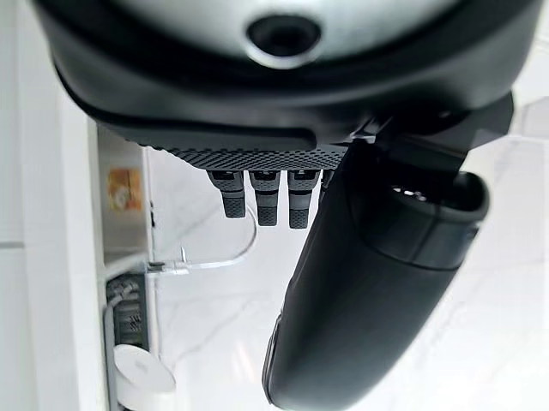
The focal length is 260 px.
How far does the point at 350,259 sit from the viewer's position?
0.220 feet

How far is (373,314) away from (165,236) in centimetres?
79.3

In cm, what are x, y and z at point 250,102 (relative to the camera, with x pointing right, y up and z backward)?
(-0.8, 2.5, -5.7)

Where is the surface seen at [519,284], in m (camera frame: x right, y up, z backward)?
(0.939, -0.278, -1.042)

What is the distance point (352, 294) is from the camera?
0.07 meters

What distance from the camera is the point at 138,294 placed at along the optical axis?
0.60 meters

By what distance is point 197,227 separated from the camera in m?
0.80

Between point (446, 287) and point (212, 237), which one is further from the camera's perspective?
point (212, 237)

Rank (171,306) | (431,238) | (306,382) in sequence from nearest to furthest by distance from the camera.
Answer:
(431,238)
(306,382)
(171,306)

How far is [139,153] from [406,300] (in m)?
0.73

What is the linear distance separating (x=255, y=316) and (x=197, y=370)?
9.01 inches

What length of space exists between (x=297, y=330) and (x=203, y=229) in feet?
2.51

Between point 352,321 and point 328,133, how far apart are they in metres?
0.05

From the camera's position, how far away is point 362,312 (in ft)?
0.24

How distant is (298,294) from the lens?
8.2 centimetres

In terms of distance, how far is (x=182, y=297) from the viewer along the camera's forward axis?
0.78 m

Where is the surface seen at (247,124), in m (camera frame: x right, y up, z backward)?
(-0.010, 0.022, -0.063)

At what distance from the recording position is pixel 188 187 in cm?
78.8

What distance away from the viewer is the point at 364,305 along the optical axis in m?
0.07

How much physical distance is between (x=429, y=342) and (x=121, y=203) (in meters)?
1.07

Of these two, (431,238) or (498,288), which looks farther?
(498,288)

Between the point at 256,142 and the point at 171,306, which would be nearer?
the point at 256,142

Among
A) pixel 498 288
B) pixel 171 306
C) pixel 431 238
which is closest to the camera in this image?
pixel 431 238
